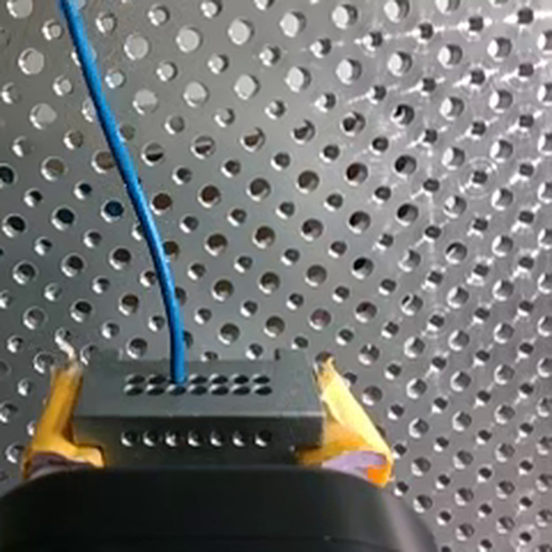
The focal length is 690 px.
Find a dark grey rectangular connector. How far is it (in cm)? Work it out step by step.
Location: (233, 419)
Edges: (77, 408), (320, 408)
Apparent size = 320 - 77 = 243 px
True size ~ 4.3 cm
Depth = focal length * true size / apparent size = 690 * 4.3 / 243 = 12.2 cm
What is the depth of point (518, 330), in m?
0.309
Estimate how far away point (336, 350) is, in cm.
30.5
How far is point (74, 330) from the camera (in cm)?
29.4
